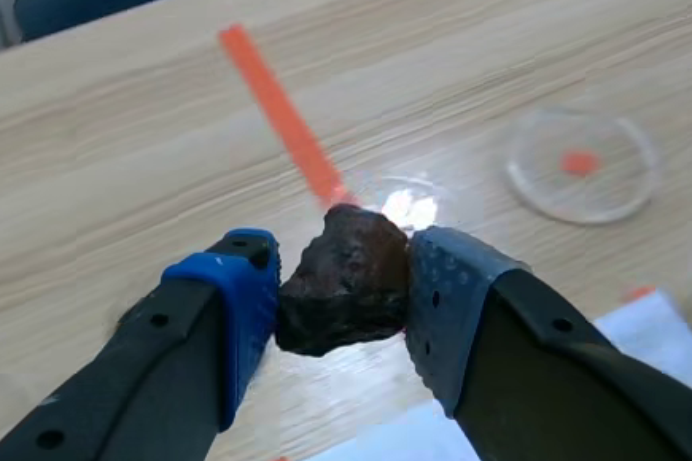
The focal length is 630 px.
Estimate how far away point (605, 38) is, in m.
0.450
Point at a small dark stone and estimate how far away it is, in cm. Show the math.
Pixel: (346, 294)
Edge pixels: (339, 345), (351, 205)
Size in pixels = √((351 - 339)² + (345 - 205)²) = 141 px
Real size ≈ 3.2 cm
Depth = focal length · real size / size in pixels = 630 · 3.2 / 141 = 14.3 cm
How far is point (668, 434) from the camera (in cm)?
7.3
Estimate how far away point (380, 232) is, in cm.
14.0
